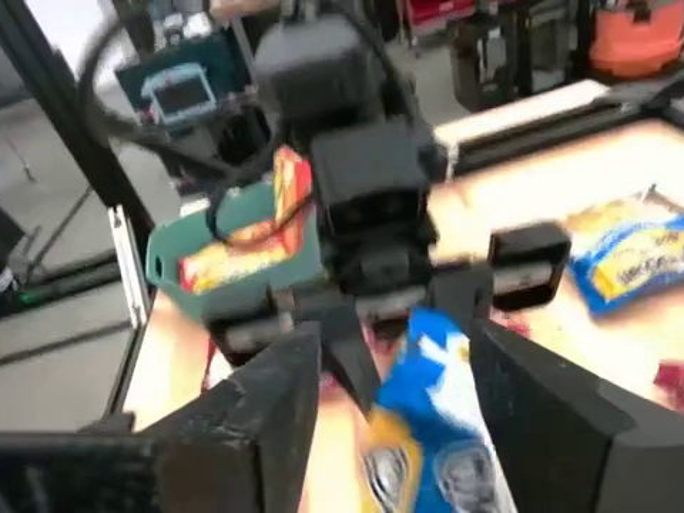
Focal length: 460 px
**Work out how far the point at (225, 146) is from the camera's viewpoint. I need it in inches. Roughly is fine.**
107 inches

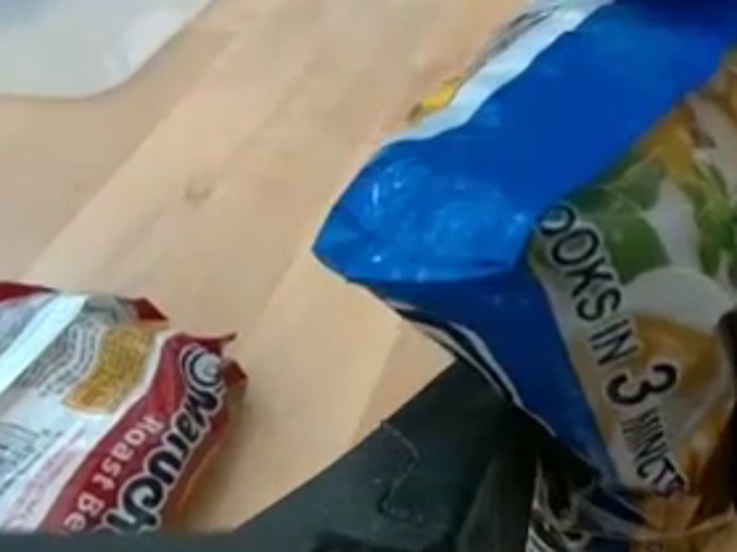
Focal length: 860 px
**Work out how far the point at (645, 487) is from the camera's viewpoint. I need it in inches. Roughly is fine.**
3 inches

